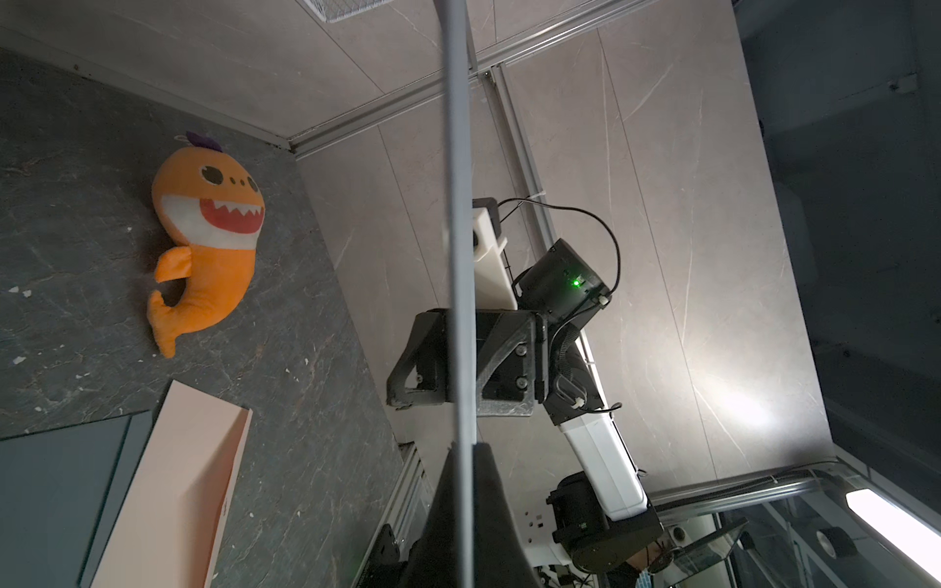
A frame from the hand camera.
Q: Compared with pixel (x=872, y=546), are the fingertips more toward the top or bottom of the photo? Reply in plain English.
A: The fingertips are closer to the top edge than pixel (x=872, y=546).
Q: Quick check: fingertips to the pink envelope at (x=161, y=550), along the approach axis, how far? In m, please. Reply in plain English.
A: Counting only the direction the gripper points, the pink envelope at (x=161, y=550) is ahead of the jaw tips by 0.103 m.
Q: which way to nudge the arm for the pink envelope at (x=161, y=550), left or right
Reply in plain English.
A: Aligning the TCP with the pink envelope at (x=161, y=550) requires a shift to the left.
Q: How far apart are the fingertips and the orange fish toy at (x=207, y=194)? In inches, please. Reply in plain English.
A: The gap from the gripper tips to the orange fish toy at (x=207, y=194) is around 17.0 in.
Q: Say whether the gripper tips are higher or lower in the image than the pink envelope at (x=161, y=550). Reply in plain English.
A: The gripper tips are higher in the image.
